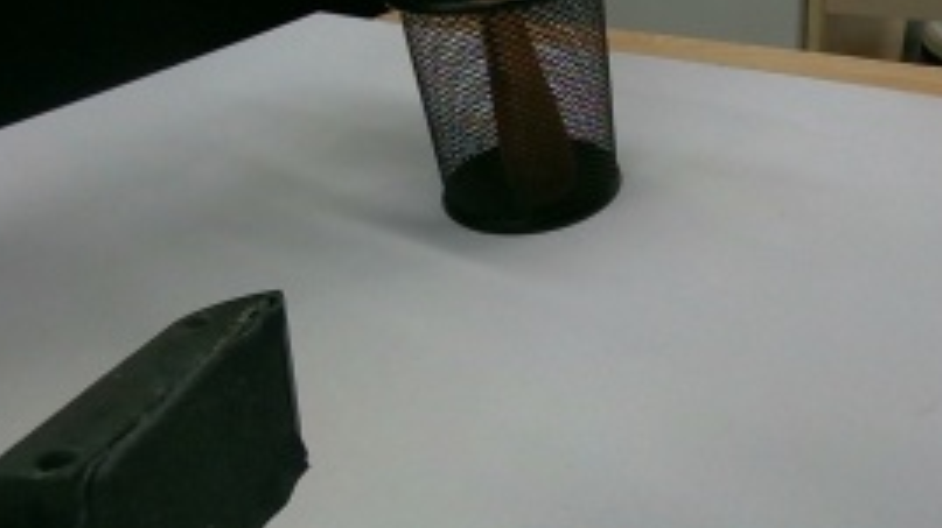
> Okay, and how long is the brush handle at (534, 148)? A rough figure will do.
Around 8 centimetres
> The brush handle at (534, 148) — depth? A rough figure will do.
Around 30 centimetres
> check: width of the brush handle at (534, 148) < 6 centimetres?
Yes
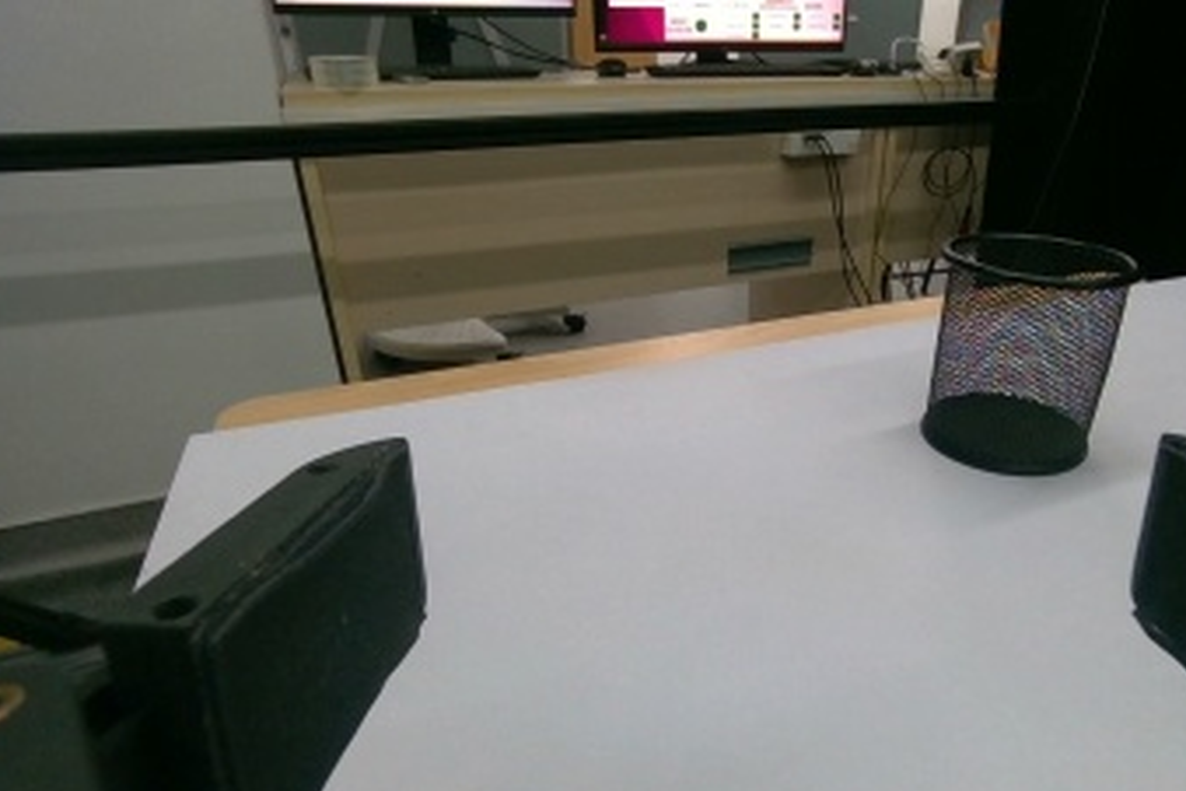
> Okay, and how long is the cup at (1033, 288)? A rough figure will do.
Around 12 centimetres
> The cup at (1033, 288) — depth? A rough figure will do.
Around 33 centimetres
